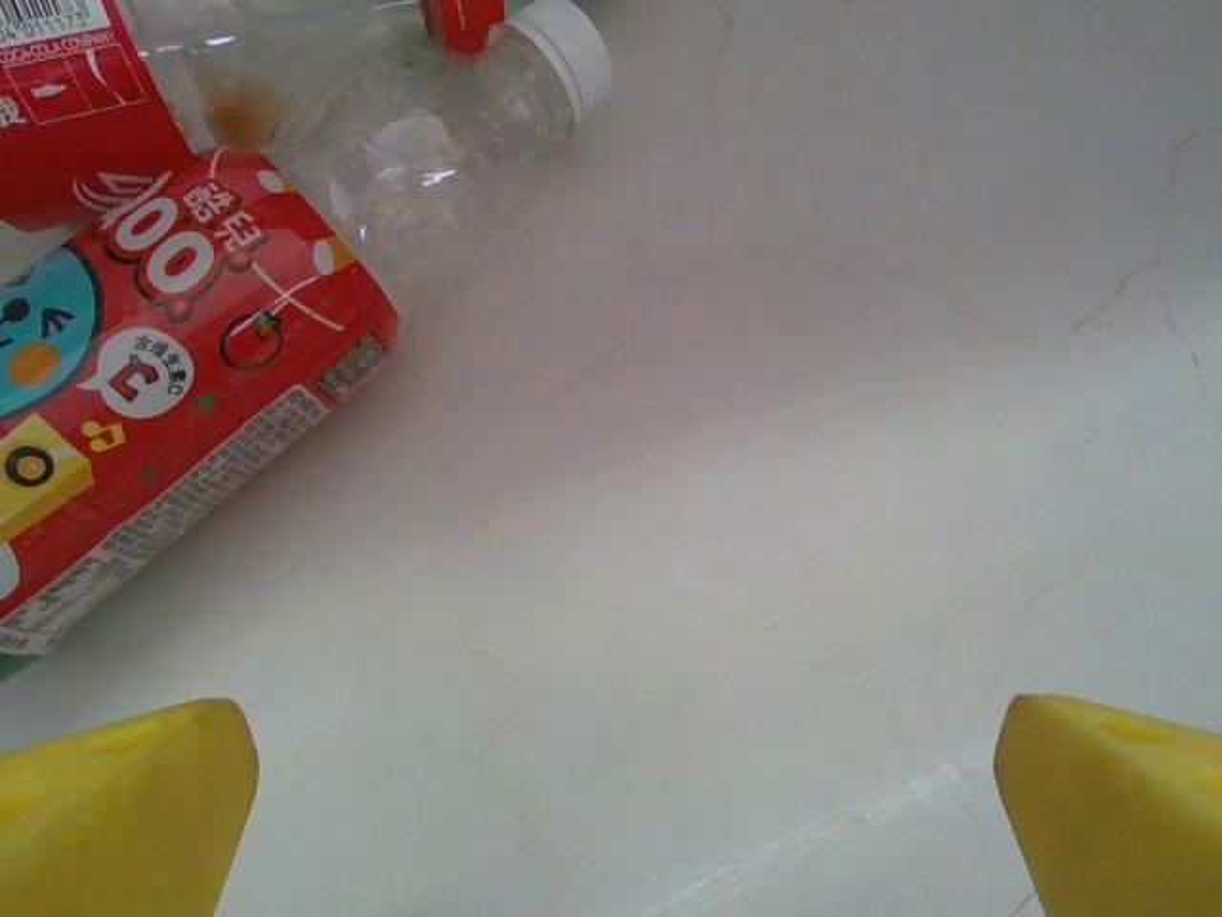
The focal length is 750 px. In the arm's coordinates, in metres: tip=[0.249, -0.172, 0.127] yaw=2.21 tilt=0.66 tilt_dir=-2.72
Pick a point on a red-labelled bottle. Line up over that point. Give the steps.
Red-labelled bottle: pixel (174, 440)
Where the gripper would land: (556, 669)
Gap right in the picture ≈ -0.079 m
Gap up in the picture ≈ 0.049 m
Picture right, in the arm's axes = (cos(yaw), sin(yaw)) = (cos(2.21), sin(2.21)) = (-0.597, 0.803)
Picture up, in the arm's axes = (-sin(yaw), cos(yaw)) = (-0.803, -0.597)
Move = gap right * picture right + gap up * picture up = -0.079 * (-0.597, 0.803) + 0.049 * (-0.803, -0.597) = (0.008, -0.093) m
Target = tip + move = (0.249, -0.172) + (0.008, -0.093) = (0.257, -0.265) m
Length of the move = sqrt(0.008^2 + (-0.093)^2) = 0.093 m
Lined up already (within 0.02 m)? 0.093 >= 0.02, so no
